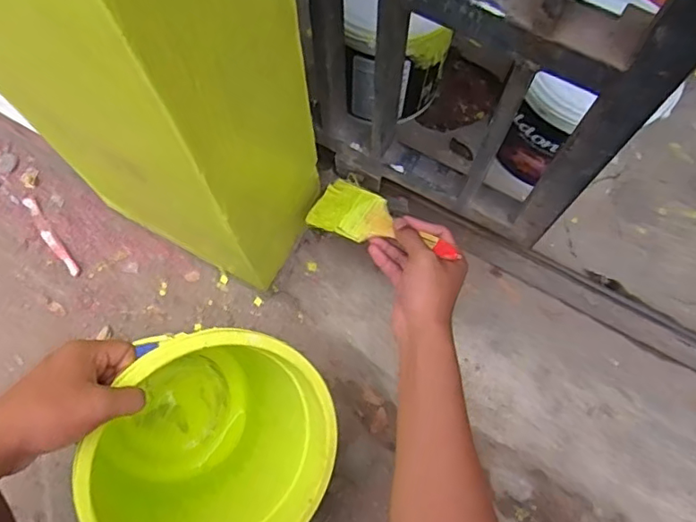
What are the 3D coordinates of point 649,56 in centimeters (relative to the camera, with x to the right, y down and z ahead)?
(18.4, -12.5, 35.2)

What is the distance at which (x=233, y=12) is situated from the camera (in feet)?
1.19

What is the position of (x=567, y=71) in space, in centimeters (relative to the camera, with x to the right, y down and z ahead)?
(15.3, -13.2, 40.1)

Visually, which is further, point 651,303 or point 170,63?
point 651,303

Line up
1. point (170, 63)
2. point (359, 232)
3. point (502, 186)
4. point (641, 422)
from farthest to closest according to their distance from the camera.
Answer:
point (502, 186)
point (641, 422)
point (359, 232)
point (170, 63)

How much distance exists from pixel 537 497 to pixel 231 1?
2.021 ft

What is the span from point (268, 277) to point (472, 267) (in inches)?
10.39

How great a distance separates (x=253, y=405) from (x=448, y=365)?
12.11 inches

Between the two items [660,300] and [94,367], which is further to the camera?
[660,300]

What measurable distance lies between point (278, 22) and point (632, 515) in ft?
2.14

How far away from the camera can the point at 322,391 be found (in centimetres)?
55.4

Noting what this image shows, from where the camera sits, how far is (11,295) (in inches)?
30.11

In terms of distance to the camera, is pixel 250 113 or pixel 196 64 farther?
pixel 250 113

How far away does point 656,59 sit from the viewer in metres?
0.35

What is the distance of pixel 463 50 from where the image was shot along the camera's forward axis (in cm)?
80.6

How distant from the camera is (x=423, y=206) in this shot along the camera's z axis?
2.449 feet

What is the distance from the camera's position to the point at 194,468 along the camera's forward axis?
2.147 feet

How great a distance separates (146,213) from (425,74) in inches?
16.10

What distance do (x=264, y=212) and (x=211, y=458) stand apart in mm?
306

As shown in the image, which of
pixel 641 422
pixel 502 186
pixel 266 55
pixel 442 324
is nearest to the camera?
pixel 266 55

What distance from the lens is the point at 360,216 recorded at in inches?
24.69

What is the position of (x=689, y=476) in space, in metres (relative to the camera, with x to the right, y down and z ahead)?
(0.394, 0.249, 0.665)

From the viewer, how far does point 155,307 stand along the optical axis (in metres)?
0.76
